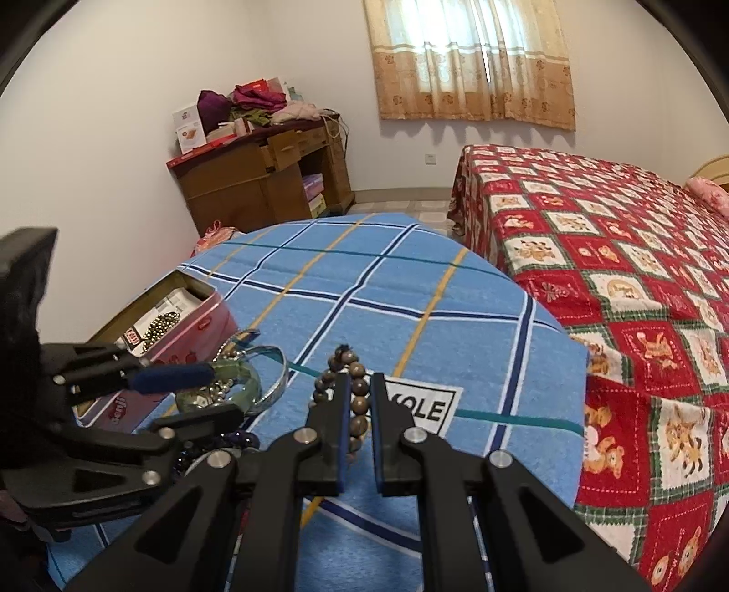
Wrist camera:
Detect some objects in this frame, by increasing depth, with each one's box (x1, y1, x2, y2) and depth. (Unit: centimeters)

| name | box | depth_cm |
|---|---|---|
| white printed label card | [385, 375, 463, 438] | 15.5 |
| pink metal tin box | [76, 270, 236, 432] | 23.0 |
| white cardboard box | [173, 105, 207, 154] | 99.7 |
| brown wooden desk | [168, 118, 354, 235] | 109.2 |

